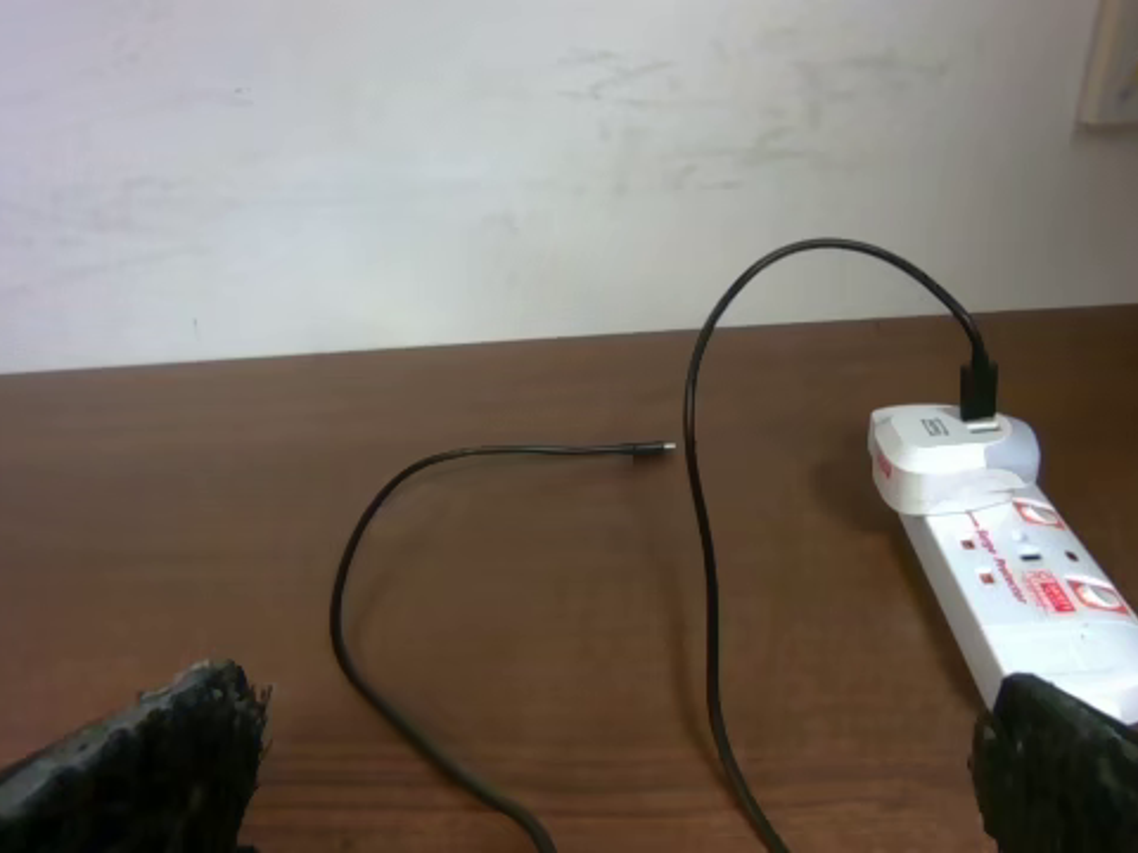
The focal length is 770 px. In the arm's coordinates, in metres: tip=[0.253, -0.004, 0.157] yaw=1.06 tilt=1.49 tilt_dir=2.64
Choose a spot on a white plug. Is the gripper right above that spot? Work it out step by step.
White plug: pixel (1046, 624)
Spot straight below the gripper: below the image
Gap right in the image ≈ 0.148 m
Gap up in the image ≈ 0.152 m
Image right, in the arm's axes = (cos(yaw), sin(yaw)) = (cos(1.06), sin(1.06)) = (0.489, 0.872)
Image up, in the arm's axes = (-sin(yaw), cos(yaw)) = (-0.872, 0.489)
Move = gap right × image right + gap up × image up = 0.148 × (0.489, 0.872) + 0.152 × (-0.872, 0.489) = (-0.060, 0.203) m
New position = tip + move = (0.253, -0.004) + (-0.060, 0.203) = (0.193, 0.199) m
Length of the move = √((-0.060)² + 0.203²) = 0.212 m
Lined up (within 0.02 m)? 0.212 ≥ 0.02, so no
